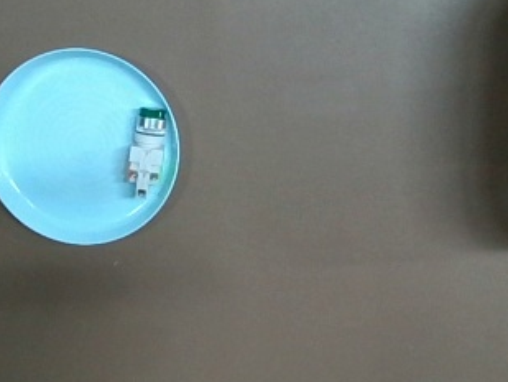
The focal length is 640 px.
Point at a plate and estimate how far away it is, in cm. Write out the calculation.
Pixel: (63, 112)
Endpoints: (80, 48), (80, 244)
Apparent size = 244 − 48 = 196 px
Real size ≈ 18.5 cm
Distance from the camera = focal length × real size / apparent size = 640 × 18.5 / 196 = 60.4 cm
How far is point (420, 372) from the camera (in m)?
0.656
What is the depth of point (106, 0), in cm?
57.7
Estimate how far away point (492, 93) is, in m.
0.588
